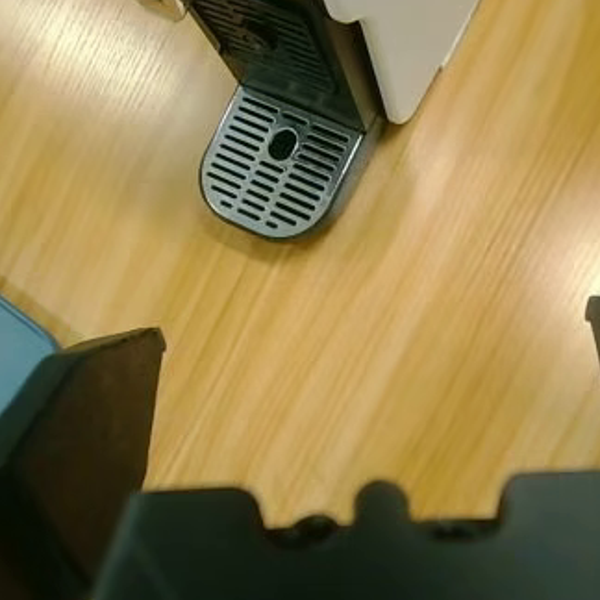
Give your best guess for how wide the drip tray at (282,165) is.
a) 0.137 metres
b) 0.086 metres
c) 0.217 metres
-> b)
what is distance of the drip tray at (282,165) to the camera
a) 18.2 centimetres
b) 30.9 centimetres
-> b)
